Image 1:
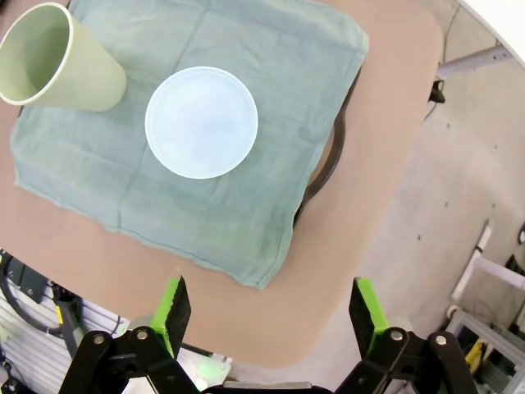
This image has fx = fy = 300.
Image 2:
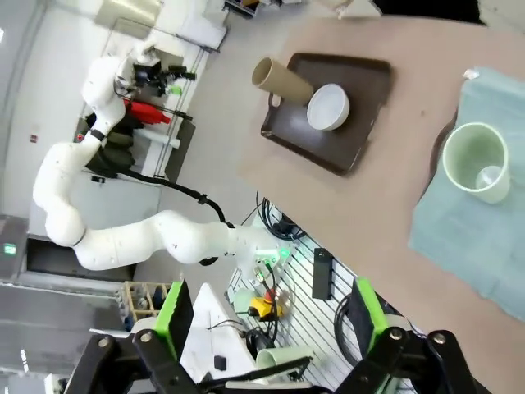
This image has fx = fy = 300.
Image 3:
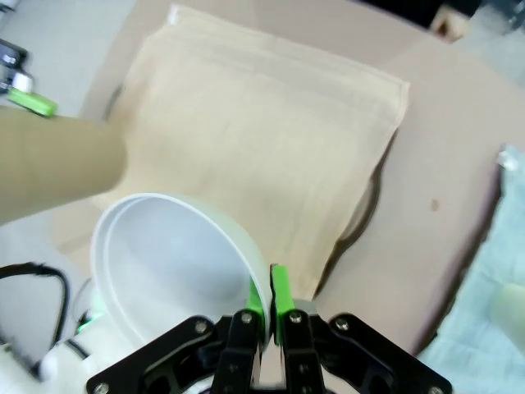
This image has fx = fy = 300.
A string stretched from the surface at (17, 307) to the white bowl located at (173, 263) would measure two hundred forty-seven centimetres.
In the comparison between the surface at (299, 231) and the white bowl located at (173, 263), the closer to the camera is the white bowl located at (173, 263).
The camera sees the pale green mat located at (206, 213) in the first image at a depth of thirty-four centimetres.
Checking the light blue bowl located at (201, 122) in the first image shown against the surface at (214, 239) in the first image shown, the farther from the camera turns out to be the surface at (214, 239) in the first image shown.
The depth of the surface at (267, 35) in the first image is thirty-two centimetres.
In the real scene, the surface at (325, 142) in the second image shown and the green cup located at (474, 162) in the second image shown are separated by thirty-eight centimetres, point to point.
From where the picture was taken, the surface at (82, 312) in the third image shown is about sixty-five centimetres away.
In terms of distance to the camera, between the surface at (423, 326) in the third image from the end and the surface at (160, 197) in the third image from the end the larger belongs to the surface at (423, 326) in the third image from the end.
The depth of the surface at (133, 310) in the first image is thirty-seven centimetres.
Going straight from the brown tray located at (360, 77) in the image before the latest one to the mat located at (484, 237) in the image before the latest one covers forty-six centimetres.
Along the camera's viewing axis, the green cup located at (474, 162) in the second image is thirty-nine centimetres out.
